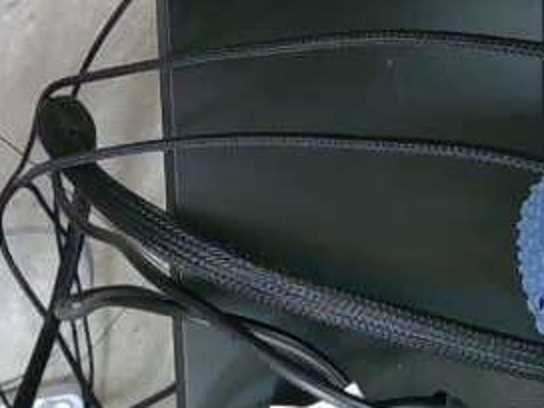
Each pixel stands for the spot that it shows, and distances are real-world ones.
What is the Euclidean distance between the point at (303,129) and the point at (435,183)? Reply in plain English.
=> That's roughly 2.3in.
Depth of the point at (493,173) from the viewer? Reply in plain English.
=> Its depth is about 13.0in.
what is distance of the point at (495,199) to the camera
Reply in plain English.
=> The camera is 13.1in from the point at (495,199).
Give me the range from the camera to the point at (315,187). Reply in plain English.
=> 12.3in, roughly.
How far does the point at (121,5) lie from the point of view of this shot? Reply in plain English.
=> Close to 29.7in.
